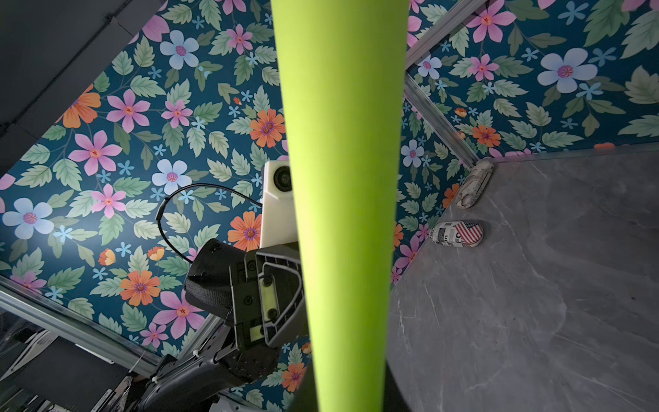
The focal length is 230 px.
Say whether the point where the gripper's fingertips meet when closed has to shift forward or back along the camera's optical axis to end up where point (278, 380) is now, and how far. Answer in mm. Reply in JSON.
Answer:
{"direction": "back", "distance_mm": 30}

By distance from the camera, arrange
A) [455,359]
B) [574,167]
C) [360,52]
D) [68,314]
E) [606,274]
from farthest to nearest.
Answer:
[68,314] > [574,167] > [455,359] > [606,274] > [360,52]

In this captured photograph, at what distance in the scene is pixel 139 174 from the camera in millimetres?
588

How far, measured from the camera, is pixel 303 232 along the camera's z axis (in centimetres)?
5.1

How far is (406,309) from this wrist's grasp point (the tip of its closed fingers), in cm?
62.0

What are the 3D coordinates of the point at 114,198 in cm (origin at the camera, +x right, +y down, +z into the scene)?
(-56.7, -0.6, 57.7)

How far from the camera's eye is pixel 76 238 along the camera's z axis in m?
0.560

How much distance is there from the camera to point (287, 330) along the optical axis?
0.142m

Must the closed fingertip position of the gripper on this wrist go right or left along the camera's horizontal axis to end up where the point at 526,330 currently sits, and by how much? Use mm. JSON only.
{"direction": "right", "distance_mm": 322}

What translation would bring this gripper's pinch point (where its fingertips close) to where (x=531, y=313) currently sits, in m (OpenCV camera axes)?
(0.339, 0.137, 0.315)

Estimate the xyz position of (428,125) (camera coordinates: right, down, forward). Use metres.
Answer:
(0.306, -0.244, 0.801)

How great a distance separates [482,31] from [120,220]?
941 millimetres

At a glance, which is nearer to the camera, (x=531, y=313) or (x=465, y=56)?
(x=531, y=313)

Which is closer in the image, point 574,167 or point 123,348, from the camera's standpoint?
point 574,167

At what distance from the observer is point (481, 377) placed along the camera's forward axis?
0.411 metres

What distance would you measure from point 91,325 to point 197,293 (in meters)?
0.599

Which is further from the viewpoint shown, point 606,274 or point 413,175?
point 413,175

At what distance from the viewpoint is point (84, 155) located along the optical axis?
0.554m

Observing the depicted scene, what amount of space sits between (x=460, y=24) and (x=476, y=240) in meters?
0.463

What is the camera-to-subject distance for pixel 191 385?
12.07 inches

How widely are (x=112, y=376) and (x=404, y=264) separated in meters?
0.924

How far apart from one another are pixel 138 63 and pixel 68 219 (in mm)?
391

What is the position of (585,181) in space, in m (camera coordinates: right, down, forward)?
(0.505, -0.037, 0.475)

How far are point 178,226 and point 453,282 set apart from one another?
0.732 metres

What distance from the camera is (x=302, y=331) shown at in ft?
0.472

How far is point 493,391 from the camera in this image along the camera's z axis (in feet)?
1.264

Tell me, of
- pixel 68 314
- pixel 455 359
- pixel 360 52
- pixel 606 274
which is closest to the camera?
pixel 360 52
